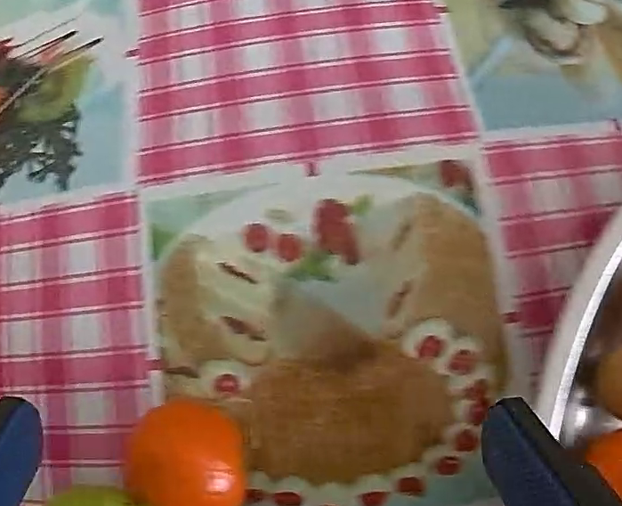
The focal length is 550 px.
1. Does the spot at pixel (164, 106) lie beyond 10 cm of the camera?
Yes.
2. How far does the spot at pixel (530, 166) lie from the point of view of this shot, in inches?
Approximately 7 in.
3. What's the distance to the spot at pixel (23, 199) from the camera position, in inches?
Approximately 7 in.
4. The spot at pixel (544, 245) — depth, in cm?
Approximately 18 cm.
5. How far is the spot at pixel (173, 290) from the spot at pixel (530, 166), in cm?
Approximately 13 cm.
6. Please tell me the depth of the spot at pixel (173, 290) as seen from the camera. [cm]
Approximately 18 cm.
